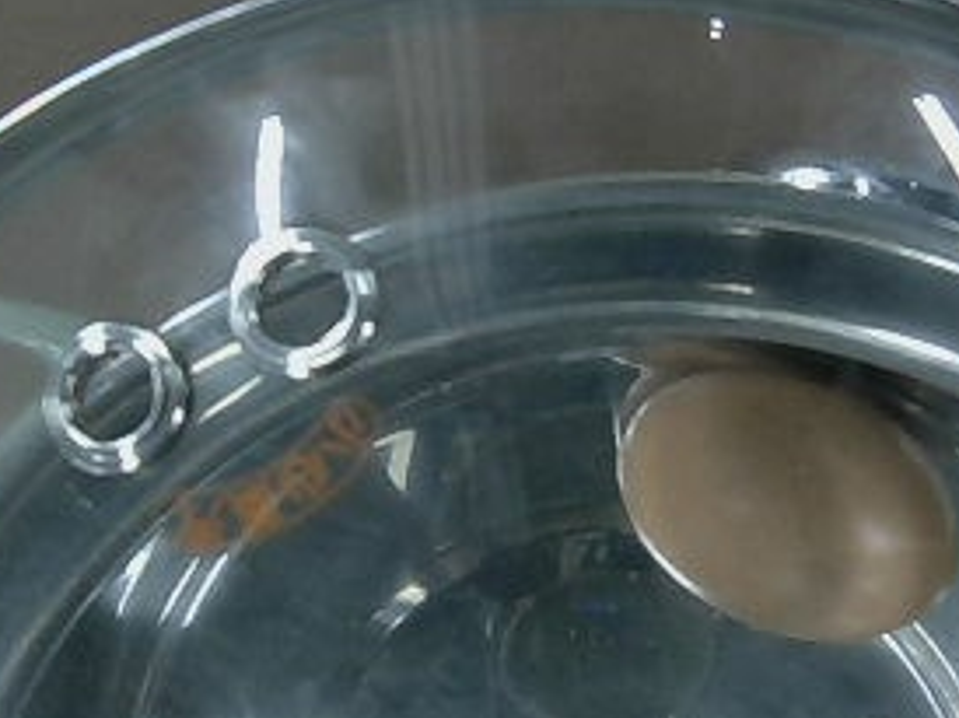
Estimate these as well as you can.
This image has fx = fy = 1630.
**With x growing to the right, is centre_x minus the egg near (782, 492)'s x greater than zero?**
no

**Which side, left or right, should the arm veer to deliberately nudge the egg near (782, 492)?**
right

